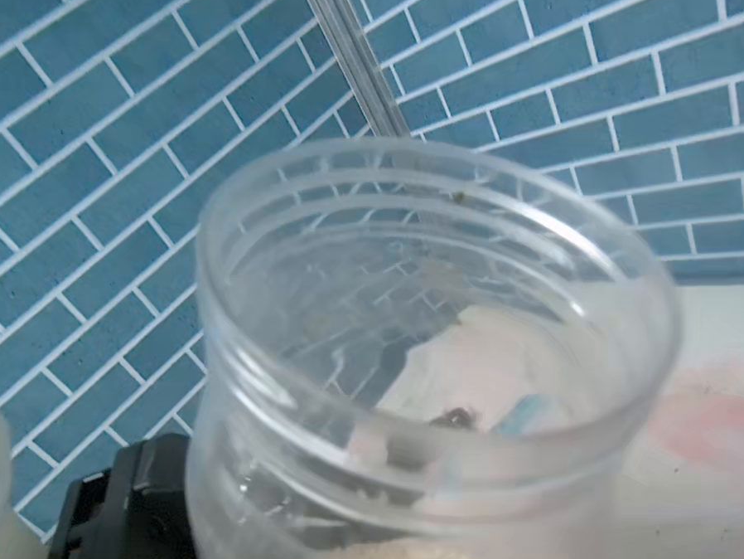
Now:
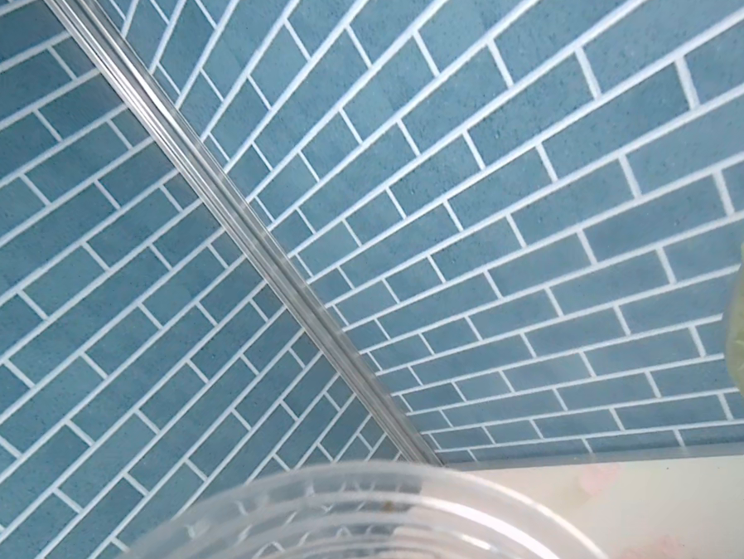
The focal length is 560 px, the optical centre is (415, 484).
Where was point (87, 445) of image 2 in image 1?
[110, 173]
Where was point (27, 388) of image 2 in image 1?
[44, 86]
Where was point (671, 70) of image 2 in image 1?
out of view
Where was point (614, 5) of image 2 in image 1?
out of view
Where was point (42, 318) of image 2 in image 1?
[62, 0]
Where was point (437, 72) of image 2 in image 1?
out of view
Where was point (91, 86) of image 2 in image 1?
out of view
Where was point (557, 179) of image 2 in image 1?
out of view
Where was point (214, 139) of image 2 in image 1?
out of view
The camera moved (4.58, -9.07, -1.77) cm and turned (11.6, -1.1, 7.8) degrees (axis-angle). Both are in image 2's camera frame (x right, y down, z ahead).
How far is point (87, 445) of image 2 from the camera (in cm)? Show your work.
Match in image 1: (110, 173)
Lens distortion: small, but non-square pixels can throw off triangulation
Estimated depth ~ 65.6 cm
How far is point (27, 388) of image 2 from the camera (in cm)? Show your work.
Match in image 1: (44, 86)
Lens distortion: small, but non-square pixels can throw off triangulation
Estimated depth ~ 62.0 cm
